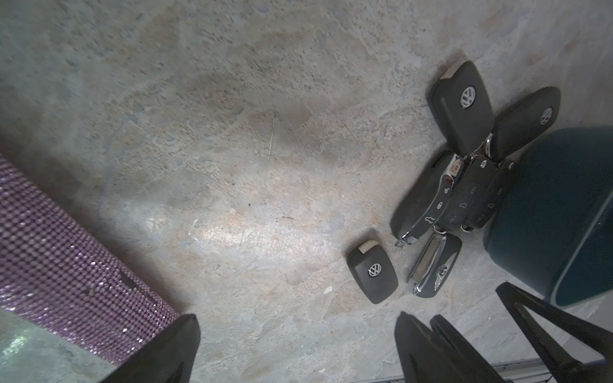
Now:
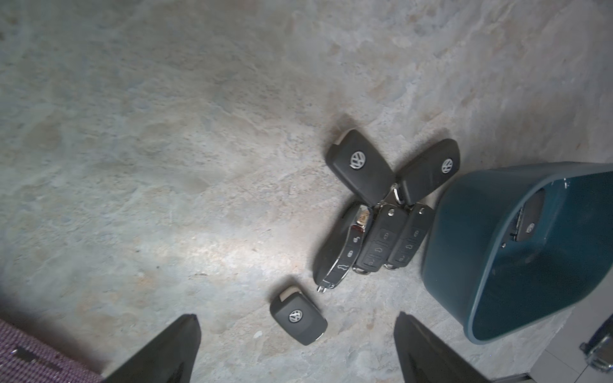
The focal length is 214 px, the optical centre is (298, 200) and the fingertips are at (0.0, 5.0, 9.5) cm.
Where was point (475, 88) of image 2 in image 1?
[582, 32]
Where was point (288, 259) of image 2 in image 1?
[370, 209]
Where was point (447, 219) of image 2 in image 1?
[534, 178]
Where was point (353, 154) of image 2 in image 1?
[464, 89]
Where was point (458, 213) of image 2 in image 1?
[549, 170]
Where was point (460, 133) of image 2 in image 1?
[556, 84]
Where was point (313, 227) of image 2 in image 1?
[399, 177]
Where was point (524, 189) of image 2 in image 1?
out of view
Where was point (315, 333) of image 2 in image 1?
[387, 291]
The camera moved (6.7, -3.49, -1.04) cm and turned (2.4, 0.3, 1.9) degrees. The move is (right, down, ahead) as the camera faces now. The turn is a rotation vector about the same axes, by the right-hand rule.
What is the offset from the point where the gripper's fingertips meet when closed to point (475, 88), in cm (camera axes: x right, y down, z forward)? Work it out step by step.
Same point in image 1: (582, 32)
Lens distortion: small
With the camera's turn undone = (582, 32) rotated by (-2.4, -0.3, -1.9) degrees = (565, 38)
Disparity in x = 565 - 475 = 90 px
Pixels from centre = 565 - 298 = 267 px
Depth = (focal length · move right - pixels from centre · move ahead) / disparity = (214 · 6.7 - 267 · (-1.04)) / 90 = (1433.8 - (-277.68)) / 90 = 1711.48 / 90 = 19.0 cm
Right of the camera ≈ 15.8 cm
Down from the camera ≈ -9.4 cm
Offset = (right, down, depth) - fingertips = (15.8, -9.4, 19.0) - (0.0, 5.0, 9.5) = (15.8, -14.4, 9.5) cm
Would the fingertips close on that exact spot? no
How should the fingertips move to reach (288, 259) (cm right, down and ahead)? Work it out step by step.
Same point in image 1: (370, 209)
Lens distortion: small
With the camera's turn undone = (370, 209) rotated by (-2.4, -0.3, -1.9) degrees = (369, 216)
Disparity in x = 369 - 288 = 81 px
Pixels from centre = 369 - 298 = 71 px
Depth = (focal length · move right - pixels from centre · move ahead) / disparity = (214 · 6.7 - 71 · (-1.04)) / 81 = (1433.8 - (-73.84)) / 81 = 1507.64 / 81 = 18.6 cm
Right of the camera ≈ -0.9 cm
Down from the camera ≈ 4.7 cm
Offset = (right, down, depth) - fingertips = (-0.9, 4.7, 18.6) - (0.0, 5.0, 9.5) = (-0.9, -0.3, 9.1) cm
Would the fingertips close on that exact spot? no
